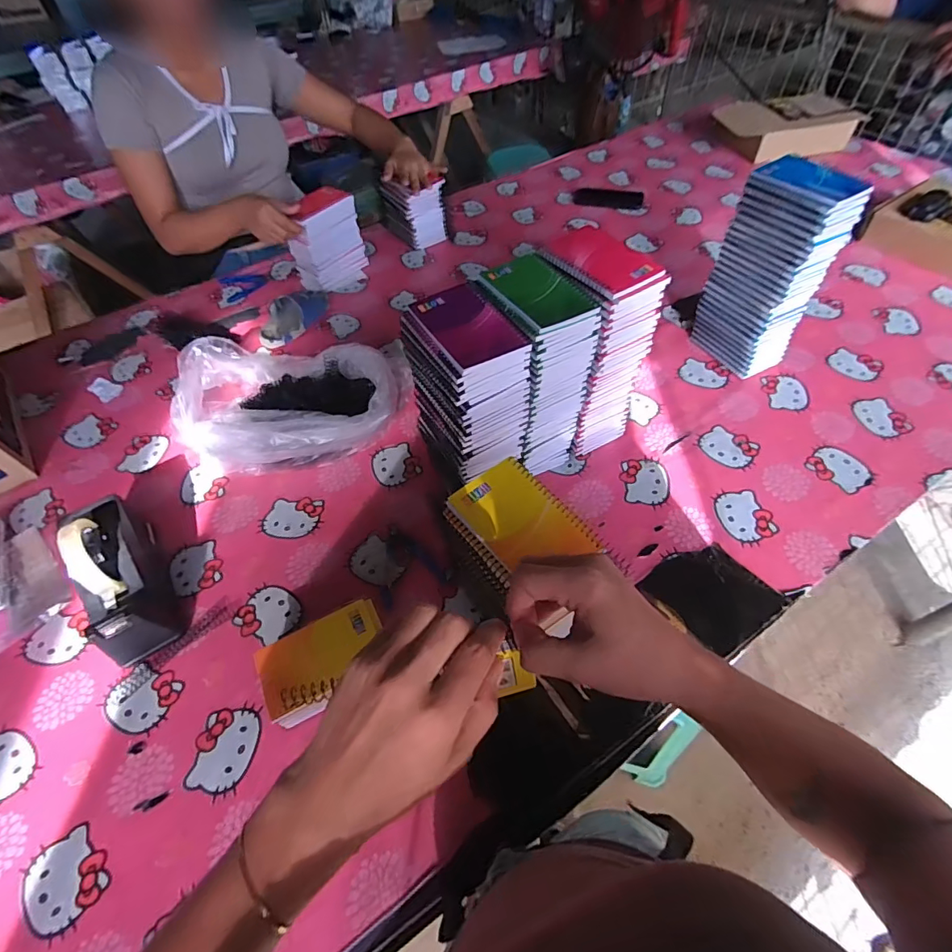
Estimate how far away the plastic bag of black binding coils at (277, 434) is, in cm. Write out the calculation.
Edge pixels: (173, 387), (409, 399)
Physical size ≈ 38.3 cm
Size in the image = √((409 - 173)² + (399 - 387)²) = 236 px
Focal length ≈ 480 px
Distance = focal length · physical size / size in the image = 480 · 38.3 / 236 = 77.9 cm
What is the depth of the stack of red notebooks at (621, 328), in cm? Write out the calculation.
Edge pixels: (582, 227), (618, 437)
Physical size ≈ 30.5 cm
Size in the image = √((618 - 582)² + (437 - 227)²) = 213 px
Distance = focal length · physical size / size in the image = 480 · 30.5 / 213 = 68.7 cm
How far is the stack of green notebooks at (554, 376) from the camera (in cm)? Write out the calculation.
Edge pixels: (514, 259), (567, 460)
Physical size ≈ 28.1 cm
Size in the image = √((567 - 514)² + (460 - 259)²) = 208 px
Distance = focal length · physical size / size in the image = 480 · 28.1 / 208 = 64.8 cm
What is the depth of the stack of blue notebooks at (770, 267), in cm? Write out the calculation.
Edge pixels: (822, 165), (725, 369)
Physical size ≈ 35.5 cm
Size in the image = √((822 - 725)² + (369 - 165)²) = 226 px
Distance = focal length · physical size / size in the image = 480 · 35.5 / 226 = 75.4 cm
